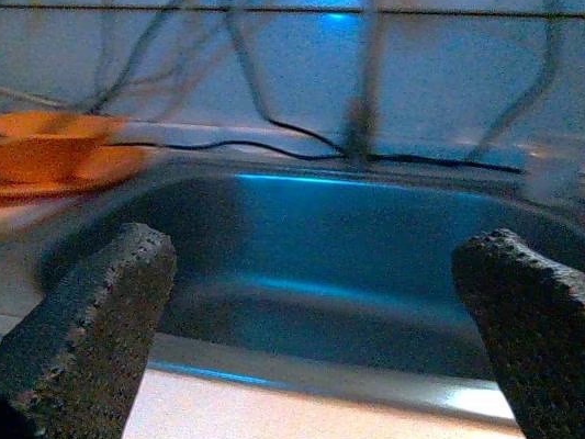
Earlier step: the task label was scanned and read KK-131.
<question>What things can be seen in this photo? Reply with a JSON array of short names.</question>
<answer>["sink", "orange dishes", "black cable", "tiled wall", "countertop", "gripper fingers"]</answer>
<question>which of the wall at (288,51) and point (116,324) does the camera see from farther away</question>
<answer>wall at (288,51)</answer>
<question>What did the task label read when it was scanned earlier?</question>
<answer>The task label read KK-131.</answer>
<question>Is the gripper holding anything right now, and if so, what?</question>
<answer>No, the gripper is open and there is nothing between its fingers.</answer>
<question>Estimate, in the real 3D scene, the distance from point (526,65) to the wall at (288,51). Give it in mm.</question>
<answer>298</answer>
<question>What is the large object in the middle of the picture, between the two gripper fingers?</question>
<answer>It is a metal sink basin.</answer>
